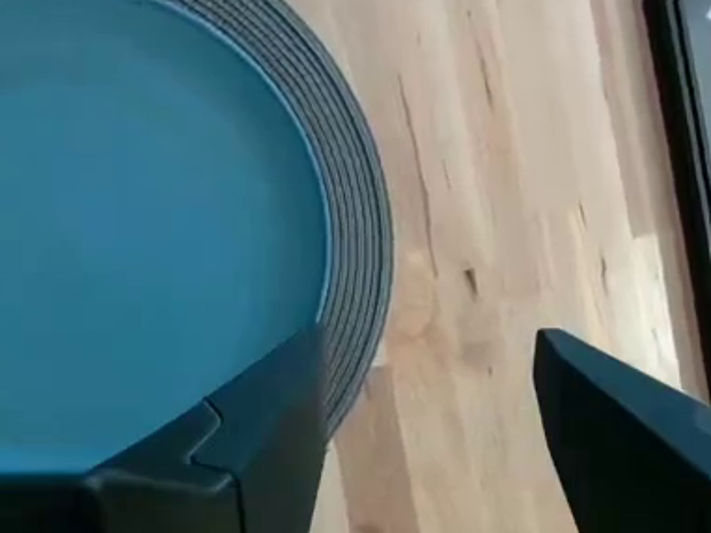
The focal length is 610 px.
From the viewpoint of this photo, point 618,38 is 46.1 cm away.
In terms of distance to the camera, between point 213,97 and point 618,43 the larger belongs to point 618,43.
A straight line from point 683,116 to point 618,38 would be 8.3 cm long.
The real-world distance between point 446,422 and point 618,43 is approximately 32.0 cm.
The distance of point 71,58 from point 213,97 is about 7.4 cm.
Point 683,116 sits 47.3 cm from the camera.
